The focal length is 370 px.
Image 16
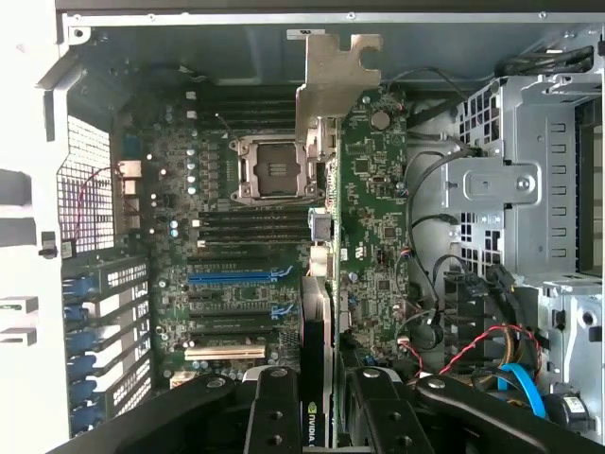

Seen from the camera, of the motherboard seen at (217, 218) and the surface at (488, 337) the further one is the motherboard seen at (217, 218).
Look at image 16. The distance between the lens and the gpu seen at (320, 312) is 5.5 inches.
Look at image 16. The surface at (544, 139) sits 13.1 inches from the camera.
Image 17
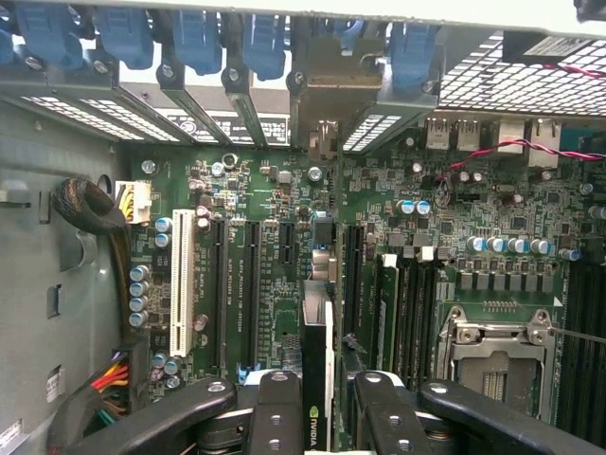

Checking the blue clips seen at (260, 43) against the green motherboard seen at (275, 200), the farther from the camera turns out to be the green motherboard.
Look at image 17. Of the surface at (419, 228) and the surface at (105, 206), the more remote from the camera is the surface at (419, 228).
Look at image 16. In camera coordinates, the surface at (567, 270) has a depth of 13.3 inches.
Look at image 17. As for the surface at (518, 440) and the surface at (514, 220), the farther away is the surface at (514, 220).
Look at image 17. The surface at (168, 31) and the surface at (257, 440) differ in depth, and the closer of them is the surface at (257, 440).
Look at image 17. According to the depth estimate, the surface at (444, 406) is 3.6 inches from the camera.
